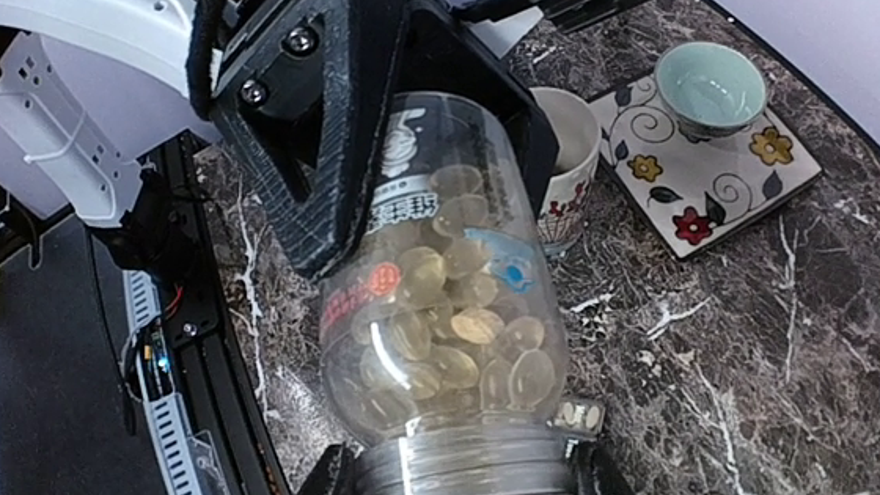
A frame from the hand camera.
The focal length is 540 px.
Sweeping left in the camera image, does the gripper travel away from or toward the mug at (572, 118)? -> away from
Would the jar take up less of the picture if it were relocated to the mug's position? -> yes
If the mug is the target, is a rightward correction in the camera view the wrong move? -> no
